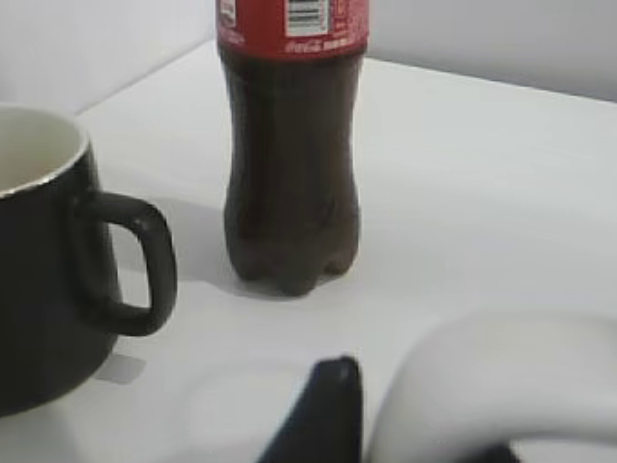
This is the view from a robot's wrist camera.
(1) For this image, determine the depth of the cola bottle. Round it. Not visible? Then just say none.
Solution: 0.35 meters
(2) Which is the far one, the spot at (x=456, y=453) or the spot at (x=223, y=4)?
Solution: the spot at (x=223, y=4)
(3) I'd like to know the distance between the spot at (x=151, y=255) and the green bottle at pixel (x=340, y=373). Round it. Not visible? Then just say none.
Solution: none
